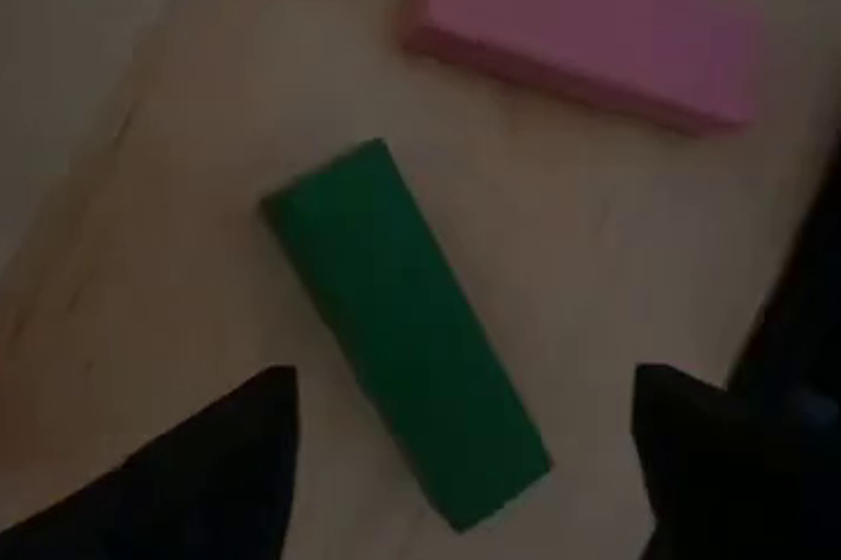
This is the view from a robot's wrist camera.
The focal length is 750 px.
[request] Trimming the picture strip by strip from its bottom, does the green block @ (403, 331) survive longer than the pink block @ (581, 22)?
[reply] no
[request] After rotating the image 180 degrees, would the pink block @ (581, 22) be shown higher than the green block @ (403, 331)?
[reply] no
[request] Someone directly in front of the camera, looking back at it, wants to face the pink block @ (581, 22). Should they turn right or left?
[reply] left
